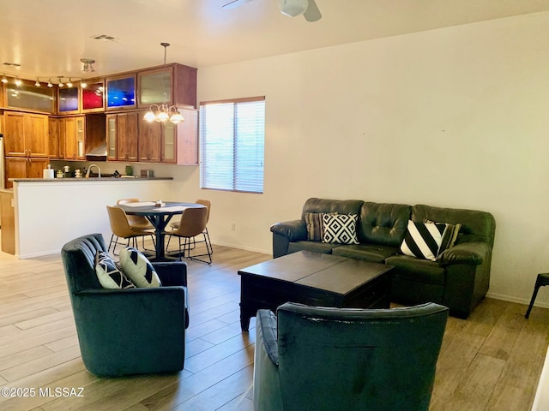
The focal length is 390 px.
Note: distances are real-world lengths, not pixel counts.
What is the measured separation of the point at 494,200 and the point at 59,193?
5.56m

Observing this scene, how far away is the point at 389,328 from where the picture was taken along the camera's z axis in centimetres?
128

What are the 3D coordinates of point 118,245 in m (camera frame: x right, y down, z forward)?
(-2.44, 0.62, 6.08)

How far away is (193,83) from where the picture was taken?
21.1 ft

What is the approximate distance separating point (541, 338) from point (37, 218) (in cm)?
589

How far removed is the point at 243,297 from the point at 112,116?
5395 mm

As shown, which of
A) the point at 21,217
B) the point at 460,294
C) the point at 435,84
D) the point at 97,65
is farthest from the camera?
the point at 97,65

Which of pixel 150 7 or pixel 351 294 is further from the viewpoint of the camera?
pixel 150 7

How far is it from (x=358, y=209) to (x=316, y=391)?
3.52 metres

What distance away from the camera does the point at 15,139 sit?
7.80 meters

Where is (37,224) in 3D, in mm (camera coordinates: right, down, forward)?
(-3252, 265, 5328)

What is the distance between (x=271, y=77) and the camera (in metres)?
5.62

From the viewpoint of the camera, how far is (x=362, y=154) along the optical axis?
490cm

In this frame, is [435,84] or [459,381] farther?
[435,84]

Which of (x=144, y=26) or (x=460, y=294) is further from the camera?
(x=144, y=26)

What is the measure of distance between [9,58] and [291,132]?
180 inches

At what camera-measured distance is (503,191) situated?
4016 millimetres

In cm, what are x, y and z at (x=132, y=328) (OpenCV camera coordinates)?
(-85, 73, 231)

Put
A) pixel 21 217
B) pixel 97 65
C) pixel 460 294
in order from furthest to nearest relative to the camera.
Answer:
1. pixel 97 65
2. pixel 21 217
3. pixel 460 294

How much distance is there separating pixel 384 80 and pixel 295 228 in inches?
81.7

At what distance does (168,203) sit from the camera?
18.2 ft

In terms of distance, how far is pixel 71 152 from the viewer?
8109 mm

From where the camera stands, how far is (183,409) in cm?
210
